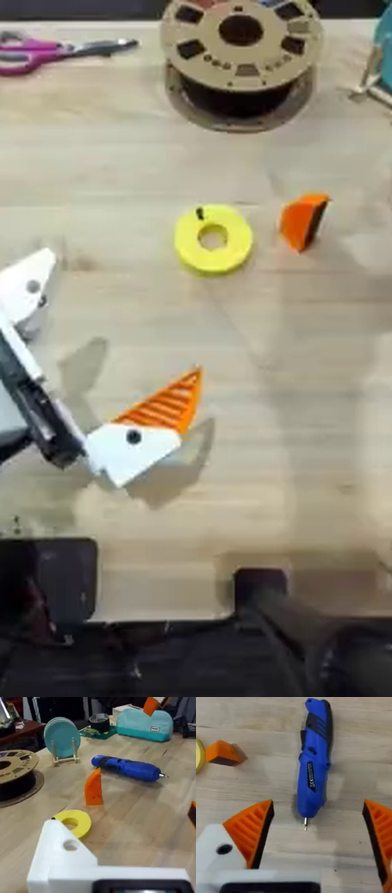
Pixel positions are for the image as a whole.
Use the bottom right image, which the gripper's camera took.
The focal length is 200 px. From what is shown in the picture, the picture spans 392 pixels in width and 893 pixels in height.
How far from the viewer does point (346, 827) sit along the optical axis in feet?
1.214

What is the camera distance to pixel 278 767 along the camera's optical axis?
0.378 meters

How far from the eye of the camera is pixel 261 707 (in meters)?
0.374

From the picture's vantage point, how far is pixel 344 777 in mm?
364

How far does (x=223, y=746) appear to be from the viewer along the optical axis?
1.091ft

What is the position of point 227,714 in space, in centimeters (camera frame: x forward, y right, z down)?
(38.3, -12.3, -15.1)

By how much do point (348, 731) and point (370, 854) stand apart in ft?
0.770

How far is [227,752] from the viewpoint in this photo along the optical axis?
336 mm

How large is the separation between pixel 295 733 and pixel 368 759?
5.67 inches

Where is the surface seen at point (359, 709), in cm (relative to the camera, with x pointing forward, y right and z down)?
(35.3, 12.0, -15.6)

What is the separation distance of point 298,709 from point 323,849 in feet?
0.871

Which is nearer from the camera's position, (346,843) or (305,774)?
(305,774)

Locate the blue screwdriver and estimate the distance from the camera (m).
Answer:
(313, 762), 0.329 m

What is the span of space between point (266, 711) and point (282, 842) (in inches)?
9.79

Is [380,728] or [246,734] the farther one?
[246,734]

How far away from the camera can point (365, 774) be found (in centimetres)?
35.9

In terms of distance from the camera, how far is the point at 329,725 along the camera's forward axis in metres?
0.332
